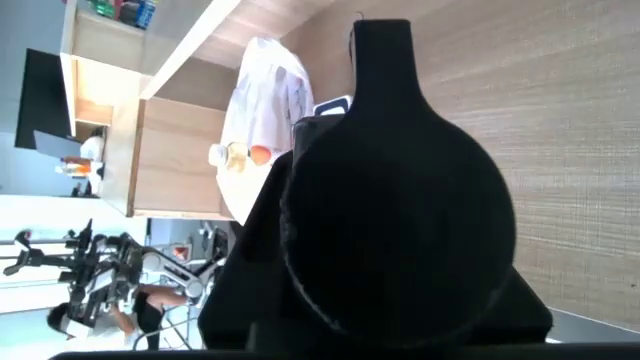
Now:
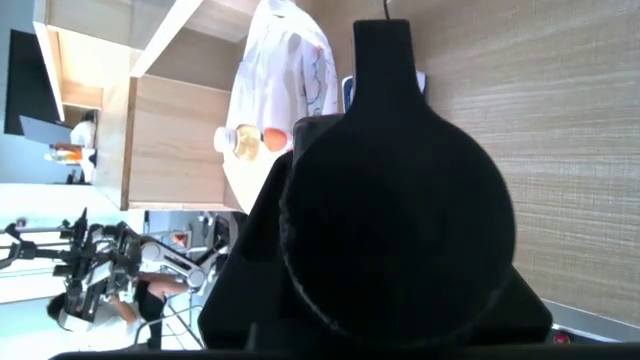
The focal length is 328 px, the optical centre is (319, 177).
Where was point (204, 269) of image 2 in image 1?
[202, 280]
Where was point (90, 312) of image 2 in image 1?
[91, 318]
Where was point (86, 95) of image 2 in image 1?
[97, 113]
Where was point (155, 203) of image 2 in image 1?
[158, 211]
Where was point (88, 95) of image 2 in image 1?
[99, 113]
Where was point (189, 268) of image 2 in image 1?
[188, 279]
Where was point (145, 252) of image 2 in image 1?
[146, 262]
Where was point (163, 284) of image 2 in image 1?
[162, 296]
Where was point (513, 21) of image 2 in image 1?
[440, 65]
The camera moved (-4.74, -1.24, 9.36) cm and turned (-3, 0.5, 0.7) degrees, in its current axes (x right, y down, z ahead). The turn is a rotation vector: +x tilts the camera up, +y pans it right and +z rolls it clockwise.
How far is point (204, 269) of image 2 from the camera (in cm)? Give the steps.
Same point in image 1: (202, 280)
Lens distortion: small
With the camera's turn undone = (202, 280) rotated by (3, -0.5, -0.7) degrees = (202, 263)
Disparity in y = 263 − 269 = -6 px, too small to triangulate
Depth by eye ≈ 209.7 cm
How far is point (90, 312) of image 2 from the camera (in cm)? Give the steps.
Same point in image 1: (91, 318)
Lens distortion: small
With the camera's turn undone = (91, 318) rotated by (3, -0.5, -0.7) degrees = (93, 302)
Disparity in y = 302 − 312 = -10 px
Pixels from centre = 302 − 177 = 125 px
Depth = (focal length × move down − pixels from centre × move ahead) ÷ disparity = (328 × (-1.24) − 125 × 9.36) ÷ (-10) = (-406.72 − 1170) ÷ (-10) = -1576.72 ÷ (-10) = 157.7 cm
